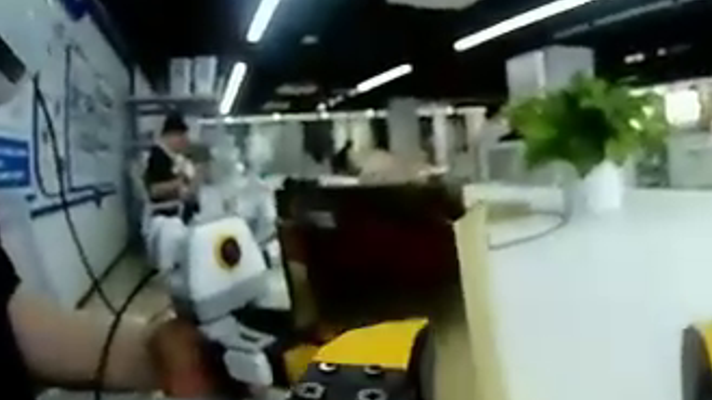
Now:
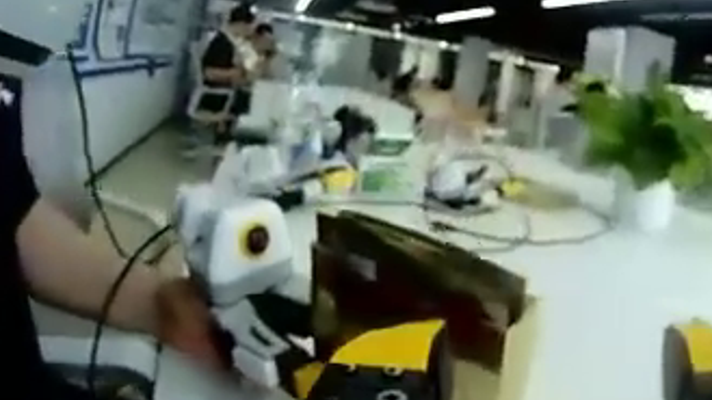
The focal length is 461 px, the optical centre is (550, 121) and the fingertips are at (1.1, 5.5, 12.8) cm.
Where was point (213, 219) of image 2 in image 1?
[186, 242]
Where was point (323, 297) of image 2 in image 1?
[296, 271]
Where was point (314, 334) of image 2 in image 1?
[298, 327]
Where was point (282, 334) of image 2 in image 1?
[268, 331]
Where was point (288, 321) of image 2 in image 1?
[272, 323]
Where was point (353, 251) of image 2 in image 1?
[314, 208]
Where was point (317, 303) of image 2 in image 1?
[294, 293]
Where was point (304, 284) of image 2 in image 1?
[281, 295]
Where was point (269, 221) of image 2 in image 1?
[238, 234]
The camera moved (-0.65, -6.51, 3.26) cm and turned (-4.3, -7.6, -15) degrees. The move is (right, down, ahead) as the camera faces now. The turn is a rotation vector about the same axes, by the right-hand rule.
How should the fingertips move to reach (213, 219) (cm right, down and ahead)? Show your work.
Match in image 1: (186, 242)
Lens distortion: too large to triangulate
Depth ≈ 24.0 cm
Right of the camera ≈ -22.4 cm
Down from the camera ≈ 6.5 cm
Offset = (right, down, depth) - fingertips = (-22.4, 6.5, 24.0) - (1.1, 5.5, 12.8) = (-23.5, 1.0, 11.2) cm
Between the fingers? no
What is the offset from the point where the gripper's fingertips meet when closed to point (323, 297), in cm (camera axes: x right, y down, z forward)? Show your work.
Match in image 1: (296, 271)
Lens distortion: too large to triangulate
Depth ≈ 21.8 cm
Right of the camera ≈ -12.5 cm
Down from the camera ≈ 9.7 cm
Offset = (right, down, depth) - fingertips = (-12.5, 9.7, 21.8) - (1.1, 5.5, 12.8) = (-13.6, 4.2, 9.0) cm
Between the fingers? no
